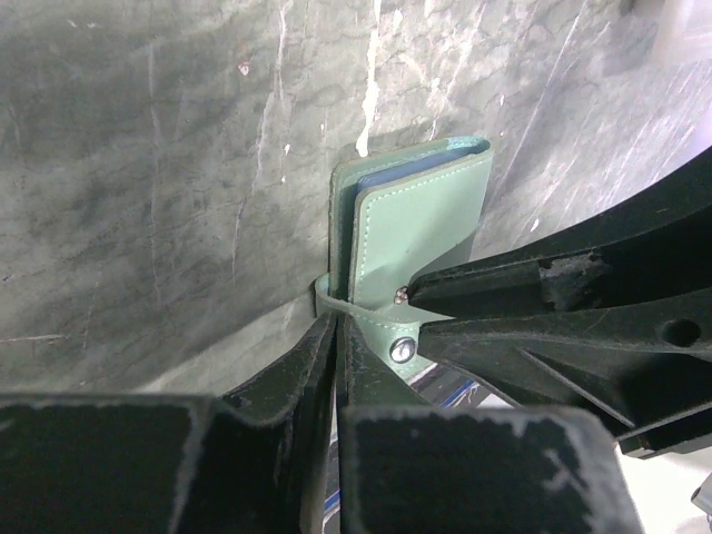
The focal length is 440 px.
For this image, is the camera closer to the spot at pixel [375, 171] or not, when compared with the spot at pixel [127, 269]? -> no
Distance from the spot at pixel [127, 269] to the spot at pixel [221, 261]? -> around 2.6 centimetres
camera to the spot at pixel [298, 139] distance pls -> around 12.6 centimetres
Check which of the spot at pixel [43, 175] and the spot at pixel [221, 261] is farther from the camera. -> the spot at pixel [221, 261]
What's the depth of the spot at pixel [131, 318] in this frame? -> around 11.6 centimetres
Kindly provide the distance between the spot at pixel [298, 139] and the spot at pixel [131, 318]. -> around 6.8 centimetres
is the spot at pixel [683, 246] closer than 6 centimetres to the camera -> no
